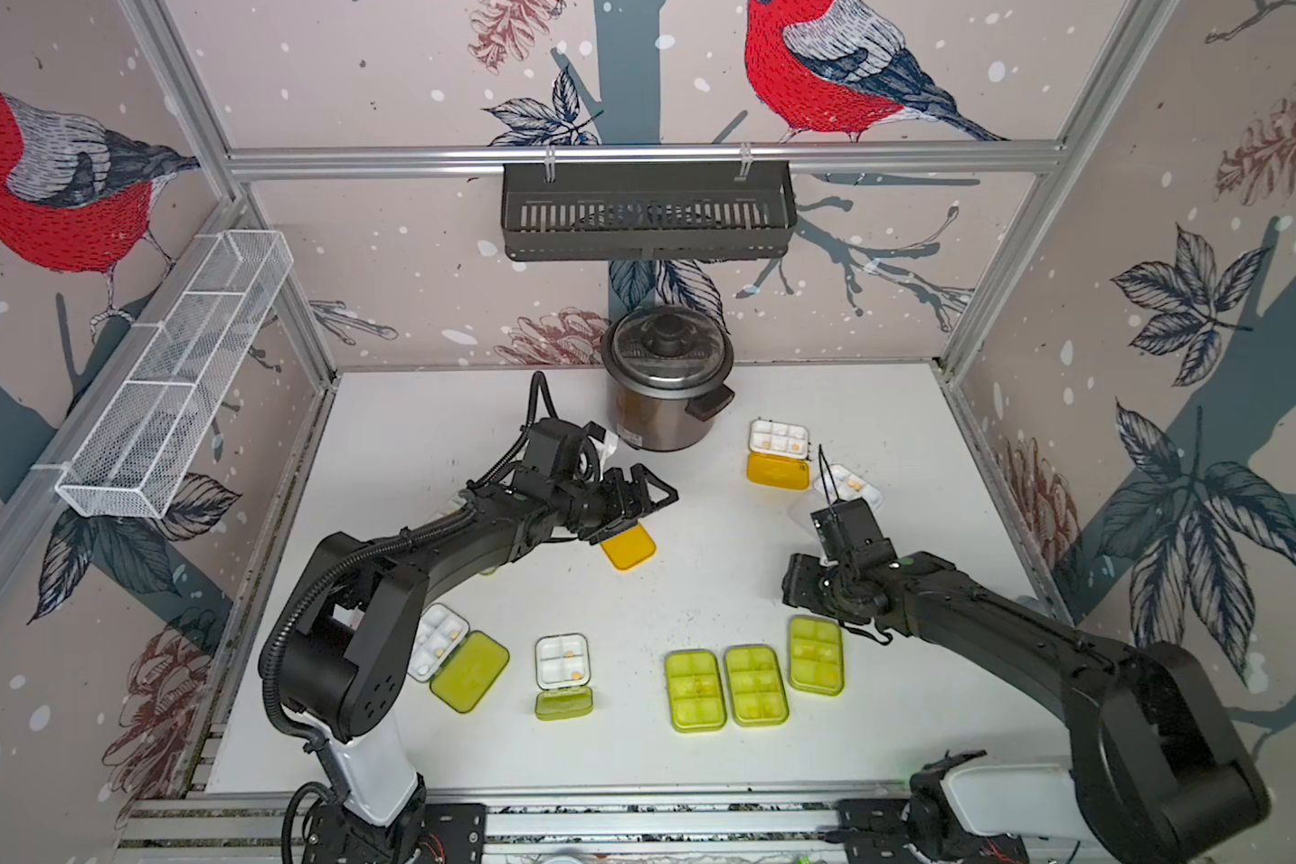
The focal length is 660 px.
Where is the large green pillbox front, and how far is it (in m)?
(756, 680), 0.858 m
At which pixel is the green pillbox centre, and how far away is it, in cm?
(695, 687), 85.5 cm
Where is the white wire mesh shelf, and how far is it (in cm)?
(135, 461), 71.4 cm
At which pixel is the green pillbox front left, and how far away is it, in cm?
(461, 663), 88.4 cm
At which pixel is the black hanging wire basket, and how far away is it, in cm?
(746, 210), 95.8 cm
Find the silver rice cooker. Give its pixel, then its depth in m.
(666, 365), 0.983 m
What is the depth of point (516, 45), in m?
0.866
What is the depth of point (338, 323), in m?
1.210
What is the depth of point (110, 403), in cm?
70.4
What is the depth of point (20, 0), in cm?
72.9
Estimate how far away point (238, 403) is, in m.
1.028
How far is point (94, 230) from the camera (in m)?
0.744
